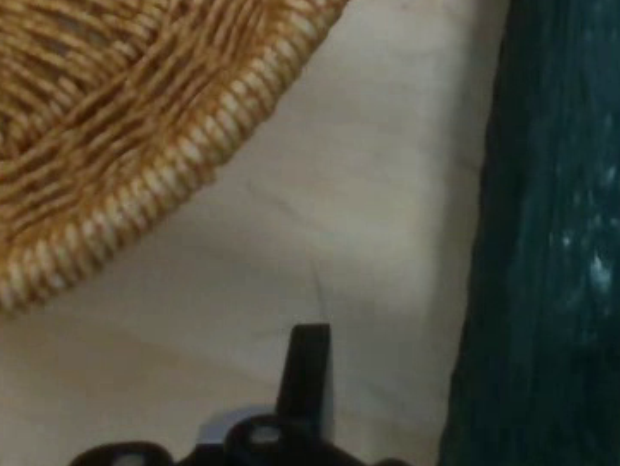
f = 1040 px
[request] Do you have the oval woven wicker basket in sight?
[reply] Yep.
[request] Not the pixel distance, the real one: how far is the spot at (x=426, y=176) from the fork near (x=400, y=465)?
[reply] Can't see any fork.
[request] Report the depth value at the long dark green cucumber.
[reply] ~21.5 cm.
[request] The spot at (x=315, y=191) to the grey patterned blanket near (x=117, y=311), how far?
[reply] Can't see any grey patterned blanket.
